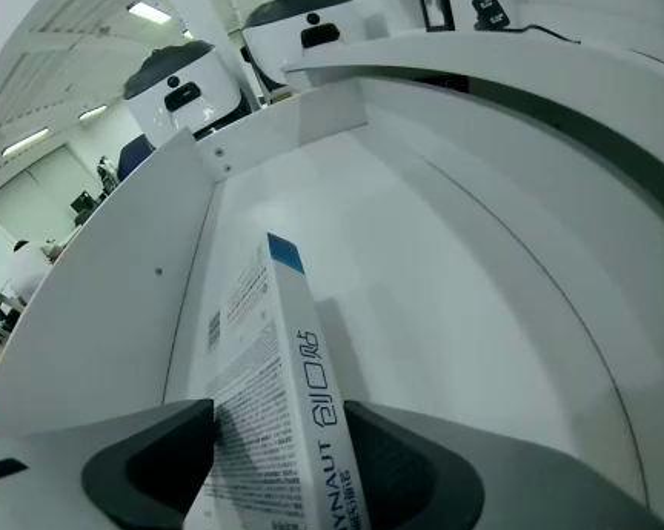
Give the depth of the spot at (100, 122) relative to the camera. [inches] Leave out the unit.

125.9

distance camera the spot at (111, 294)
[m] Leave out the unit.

0.109

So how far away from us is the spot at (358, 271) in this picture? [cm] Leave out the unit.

17.0

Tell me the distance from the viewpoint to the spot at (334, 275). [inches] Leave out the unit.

6.7

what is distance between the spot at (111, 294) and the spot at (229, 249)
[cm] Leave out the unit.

12.6

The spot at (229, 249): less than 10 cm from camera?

nope

